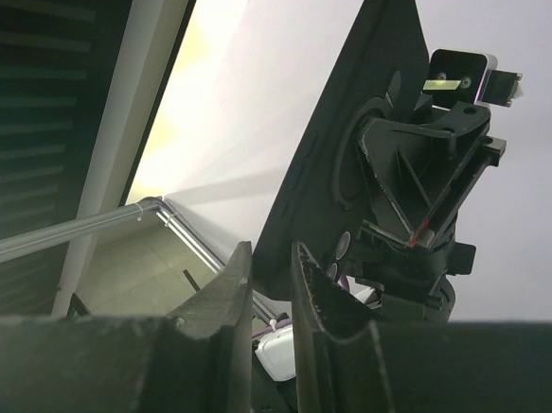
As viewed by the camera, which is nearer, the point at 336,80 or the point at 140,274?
the point at 336,80

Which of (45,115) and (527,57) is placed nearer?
(527,57)

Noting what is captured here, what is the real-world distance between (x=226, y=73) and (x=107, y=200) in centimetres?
189.6

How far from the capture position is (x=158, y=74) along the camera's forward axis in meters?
2.124

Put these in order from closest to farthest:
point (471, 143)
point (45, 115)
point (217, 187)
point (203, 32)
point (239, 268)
1. point (239, 268)
2. point (471, 143)
3. point (217, 187)
4. point (45, 115)
5. point (203, 32)

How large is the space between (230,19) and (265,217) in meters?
1.554

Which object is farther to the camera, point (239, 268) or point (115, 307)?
point (115, 307)

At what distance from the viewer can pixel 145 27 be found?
1.745 m

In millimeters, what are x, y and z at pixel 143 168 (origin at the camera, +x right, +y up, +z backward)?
(-969, 277, -2708)

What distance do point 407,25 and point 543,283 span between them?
59.6 cm

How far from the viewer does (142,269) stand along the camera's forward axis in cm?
329.3

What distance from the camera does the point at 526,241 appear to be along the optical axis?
0.579m

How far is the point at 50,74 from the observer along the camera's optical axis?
1651 mm

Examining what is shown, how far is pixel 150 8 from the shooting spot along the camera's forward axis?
1.700 meters

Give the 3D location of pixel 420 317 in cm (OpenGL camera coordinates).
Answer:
(11.6, -8.8, -29.3)

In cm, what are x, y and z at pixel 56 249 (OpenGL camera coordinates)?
(-155.1, -30.7, -260.8)

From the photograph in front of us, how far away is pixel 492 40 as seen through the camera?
0.532 meters

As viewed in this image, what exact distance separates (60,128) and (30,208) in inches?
21.38

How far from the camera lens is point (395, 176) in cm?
19.3

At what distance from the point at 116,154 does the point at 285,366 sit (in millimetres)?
2005

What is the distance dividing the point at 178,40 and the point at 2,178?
1.172 metres

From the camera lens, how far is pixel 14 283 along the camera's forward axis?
248.1 cm

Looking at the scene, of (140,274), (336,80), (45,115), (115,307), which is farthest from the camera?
(140,274)
